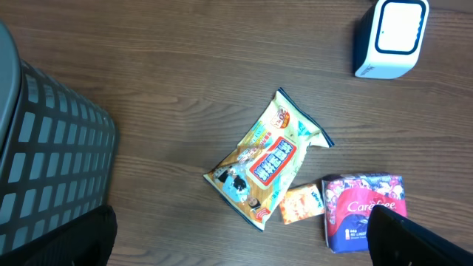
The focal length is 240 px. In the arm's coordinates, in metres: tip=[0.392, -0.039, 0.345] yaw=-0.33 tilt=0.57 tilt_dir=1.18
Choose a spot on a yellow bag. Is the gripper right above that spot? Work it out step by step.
Yellow bag: pixel (252, 177)
Spot straight below the gripper: (229, 174)
Error right in the image: about 0.040 m
Error up in the image: about -0.005 m
Image right, in the arm's axes = (cos(yaw), sin(yaw)) = (cos(-0.33), sin(-0.33)) = (0.946, -0.324)
Image up, in the arm's axes = (-sin(yaw), cos(yaw)) = (0.324, 0.946)
Move = error right * image right + error up * image up = 0.040 * (0.946, -0.324) + (-0.005) * (0.324, 0.946) = (0.036, -0.018) m
Goal = tip + move = (0.392, -0.039) + (0.036, -0.018) = (0.428, -0.057) m
Length of the move = sqrt(0.036^2 + (-0.018)^2) = 0.040 m
Lined up (within 0.02 m)? 0.040 >= 0.02, so no
